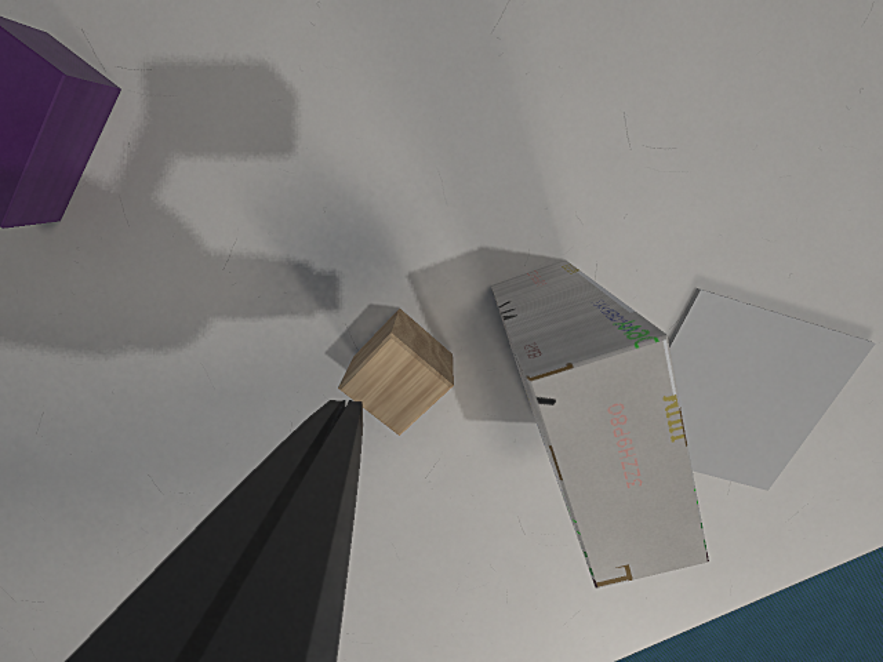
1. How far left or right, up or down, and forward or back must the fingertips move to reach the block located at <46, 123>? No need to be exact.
The move is 12 centimeters to the left, 8 centimeters up and 6 centimeters forward.
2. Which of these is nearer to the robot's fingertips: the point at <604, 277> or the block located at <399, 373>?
Closest is the block located at <399, 373>.
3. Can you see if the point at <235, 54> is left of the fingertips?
yes
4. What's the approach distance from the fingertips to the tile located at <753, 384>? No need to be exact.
Approx. 9 centimeters.
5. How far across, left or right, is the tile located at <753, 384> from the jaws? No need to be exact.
18 centimeters to the right, approximately.
